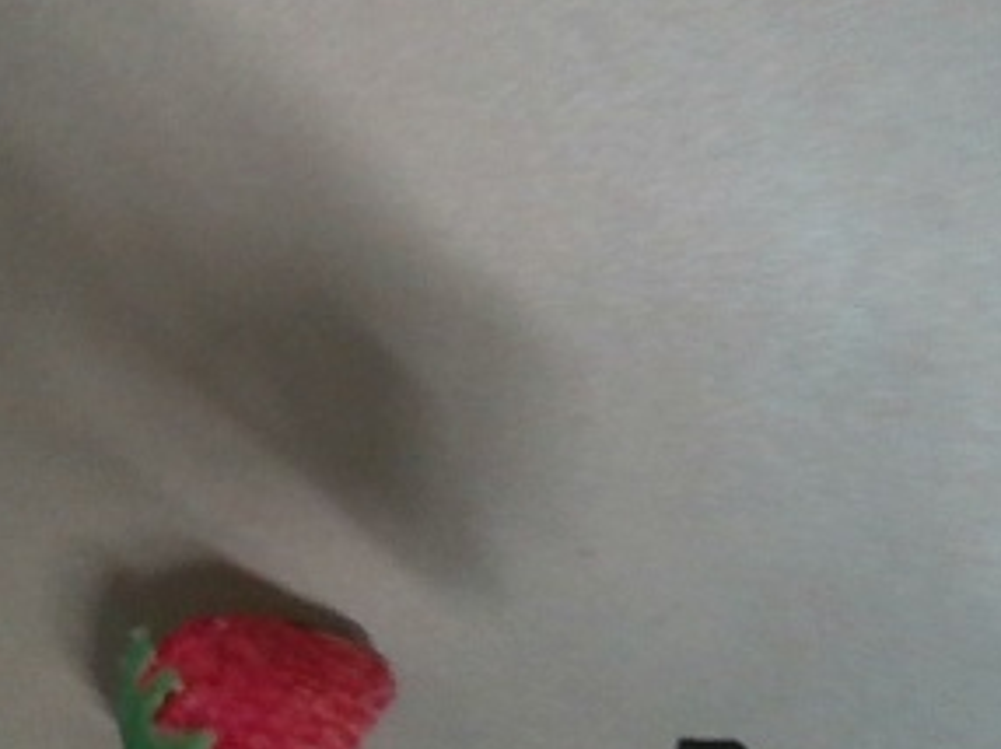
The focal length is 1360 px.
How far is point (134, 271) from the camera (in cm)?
17.0
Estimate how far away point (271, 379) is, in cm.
17.5
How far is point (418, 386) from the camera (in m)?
0.176
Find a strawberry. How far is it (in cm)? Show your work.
Position in the image: (246, 715)
Endpoints: (124, 735), (362, 735)
Size in the image = 362 - 124 = 238 px
True size ~ 3.0 cm
Distance = focal length * true size / size in the image = 1360 * 3.0 / 238 = 17.1 cm
